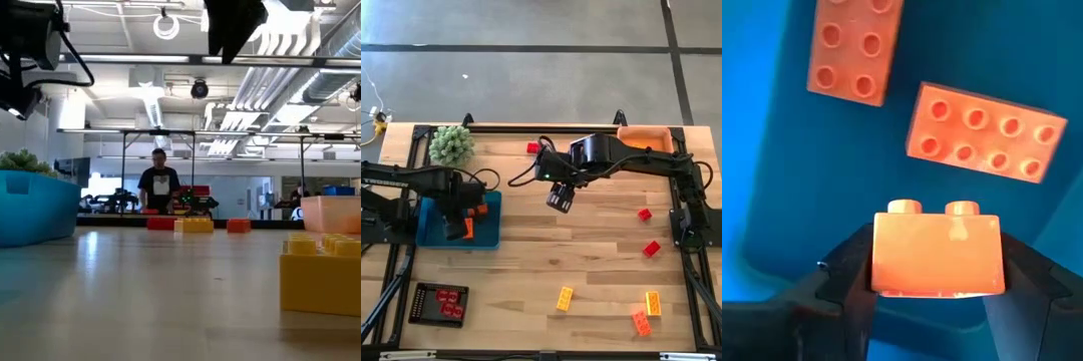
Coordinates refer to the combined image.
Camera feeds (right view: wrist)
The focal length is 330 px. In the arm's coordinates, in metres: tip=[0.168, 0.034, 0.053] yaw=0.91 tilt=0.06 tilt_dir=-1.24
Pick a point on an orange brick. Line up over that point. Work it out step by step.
Orange brick: at (938, 254)
Going straight down, the gripper lands at: (922, 168)
Error right in the picture ≈ 0.001 m
Error up in the picture ≈ 0.012 m (measured parallel to the ground, though from here the point appears below the landing spot)
Picture right, in the arm's axes = (cos(yaw), sin(yaw)) = (cos(0.91), sin(0.91)) = (0.614, 0.790)
Picture up, in the arm's axes = (-sin(yaw), cos(yaw)) = (-0.790, 0.614)
Move = error right × picture right + error up × picture up = 0.001 × (0.614, 0.790) + 0.012 × (-0.790, 0.614) = (-0.009, 0.008) m
Goal = tip + move = (0.168, 0.034) + (-0.009, 0.008) = (0.159, 0.042) m
Length of the move = √((-0.009)² + 0.008²) = 0.012 m
Already lined up (within 0.02 m)? 0.012 < 0.02, so yes
